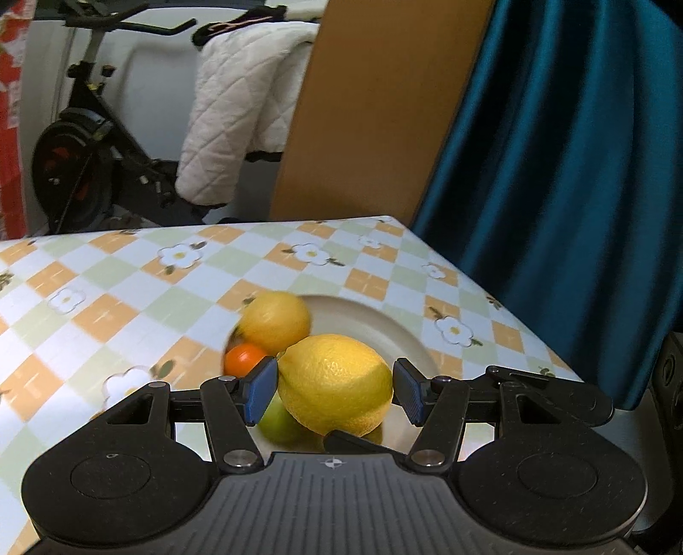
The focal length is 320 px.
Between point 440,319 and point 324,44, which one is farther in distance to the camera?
point 324,44

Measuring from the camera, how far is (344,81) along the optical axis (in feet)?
1.664

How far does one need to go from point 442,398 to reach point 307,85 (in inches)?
23.59

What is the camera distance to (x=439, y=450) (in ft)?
0.204

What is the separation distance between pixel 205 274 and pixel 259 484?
329 mm

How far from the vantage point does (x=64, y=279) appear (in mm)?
265

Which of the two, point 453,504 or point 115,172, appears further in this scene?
point 115,172

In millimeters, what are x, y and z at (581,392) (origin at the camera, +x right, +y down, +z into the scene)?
(142, 59, 136)

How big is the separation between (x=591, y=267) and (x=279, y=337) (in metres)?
0.537

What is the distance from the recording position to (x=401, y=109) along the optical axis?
54.3 cm

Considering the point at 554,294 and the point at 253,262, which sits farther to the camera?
the point at 554,294

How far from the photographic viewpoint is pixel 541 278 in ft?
1.705

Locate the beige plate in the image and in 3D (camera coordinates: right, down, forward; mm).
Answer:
[379,324], at (47, 36, 328)

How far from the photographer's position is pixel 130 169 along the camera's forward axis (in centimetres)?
69.2

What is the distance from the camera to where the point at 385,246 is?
1.723 feet

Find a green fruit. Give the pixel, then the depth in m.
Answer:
(278, 422), 0.202 m

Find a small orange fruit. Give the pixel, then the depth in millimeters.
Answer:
(245,358), 226 millimeters

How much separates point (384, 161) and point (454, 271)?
26.6 cm

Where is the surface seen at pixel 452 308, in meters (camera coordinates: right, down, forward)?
(0.165, 0.027, 0.426)

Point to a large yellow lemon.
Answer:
(335, 384)

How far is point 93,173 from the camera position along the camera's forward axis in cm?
82.2
